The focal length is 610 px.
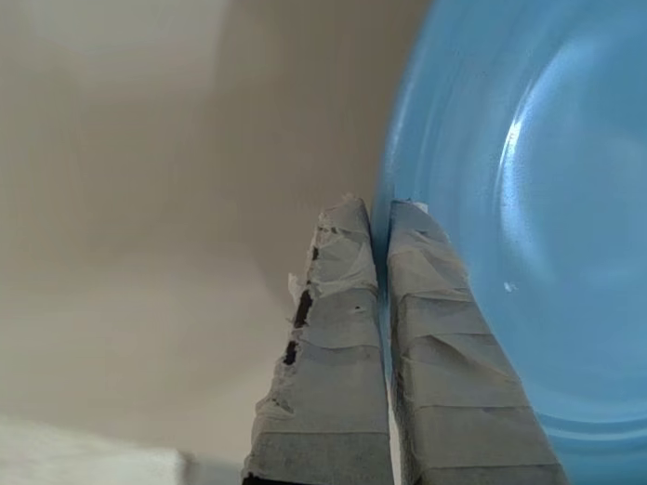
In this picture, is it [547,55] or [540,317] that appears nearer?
[547,55]

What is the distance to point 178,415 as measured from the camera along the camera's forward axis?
0.626 ft

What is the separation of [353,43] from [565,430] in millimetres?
136

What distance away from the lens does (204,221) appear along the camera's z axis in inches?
6.52

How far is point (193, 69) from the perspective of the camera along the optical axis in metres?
0.15

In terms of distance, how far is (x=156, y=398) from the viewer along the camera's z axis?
0.19 metres

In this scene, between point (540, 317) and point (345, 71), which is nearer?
point (345, 71)

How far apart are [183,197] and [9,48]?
0.05m

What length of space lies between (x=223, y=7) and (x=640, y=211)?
0.438ft

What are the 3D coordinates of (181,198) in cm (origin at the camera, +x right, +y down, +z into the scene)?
(-3.8, -1.2, 16.3)

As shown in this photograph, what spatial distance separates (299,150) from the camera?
15.8 centimetres

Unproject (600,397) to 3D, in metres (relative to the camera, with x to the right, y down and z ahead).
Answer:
(0.090, 0.050, 0.195)

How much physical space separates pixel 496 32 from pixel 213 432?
0.14 m

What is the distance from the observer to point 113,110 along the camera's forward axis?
15.2 cm

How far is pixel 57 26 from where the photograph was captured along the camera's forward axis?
144 mm

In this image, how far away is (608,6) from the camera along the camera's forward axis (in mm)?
153

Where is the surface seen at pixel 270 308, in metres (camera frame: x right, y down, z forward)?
(-0.015, 0.019, 0.177)

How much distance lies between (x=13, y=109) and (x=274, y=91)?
6.5 cm

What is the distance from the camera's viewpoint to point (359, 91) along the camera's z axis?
0.15 m

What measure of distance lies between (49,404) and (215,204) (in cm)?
8.6
